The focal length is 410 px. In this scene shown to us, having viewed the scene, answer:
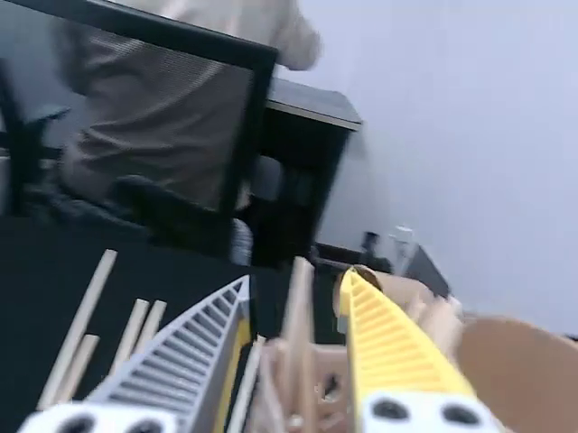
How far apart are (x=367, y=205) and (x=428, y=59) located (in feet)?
1.877

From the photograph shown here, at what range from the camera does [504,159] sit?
1.035m

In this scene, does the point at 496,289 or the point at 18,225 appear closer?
the point at 18,225

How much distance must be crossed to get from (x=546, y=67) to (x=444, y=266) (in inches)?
22.57

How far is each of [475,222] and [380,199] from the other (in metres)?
0.538

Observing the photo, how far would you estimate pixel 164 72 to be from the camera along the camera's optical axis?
23.75 inches

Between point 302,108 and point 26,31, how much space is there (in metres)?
0.919

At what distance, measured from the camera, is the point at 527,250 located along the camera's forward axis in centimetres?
90.9

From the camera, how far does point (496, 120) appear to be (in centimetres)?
109.0

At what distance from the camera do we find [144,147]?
673 mm

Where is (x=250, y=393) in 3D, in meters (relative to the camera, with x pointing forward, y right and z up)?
(0.331, -0.023, -0.147)

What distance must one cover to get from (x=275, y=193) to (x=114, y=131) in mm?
349

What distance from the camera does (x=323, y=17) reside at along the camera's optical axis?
1.461 metres

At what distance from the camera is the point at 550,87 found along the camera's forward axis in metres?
0.923

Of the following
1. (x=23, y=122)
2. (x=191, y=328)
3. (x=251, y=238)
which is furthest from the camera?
(x=251, y=238)

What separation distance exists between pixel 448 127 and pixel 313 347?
1.295 metres

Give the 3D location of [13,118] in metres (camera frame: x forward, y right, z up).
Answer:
(0.685, -0.441, 0.155)

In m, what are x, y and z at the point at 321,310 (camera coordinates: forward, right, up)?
(0.443, 0.046, -0.107)

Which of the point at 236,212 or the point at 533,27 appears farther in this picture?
the point at 533,27

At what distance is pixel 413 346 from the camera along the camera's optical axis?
94 mm

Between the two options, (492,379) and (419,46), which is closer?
(492,379)

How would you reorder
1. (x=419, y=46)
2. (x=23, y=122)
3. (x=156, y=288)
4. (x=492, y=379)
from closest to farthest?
(x=492, y=379) → (x=156, y=288) → (x=23, y=122) → (x=419, y=46)

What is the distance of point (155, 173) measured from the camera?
2.291ft
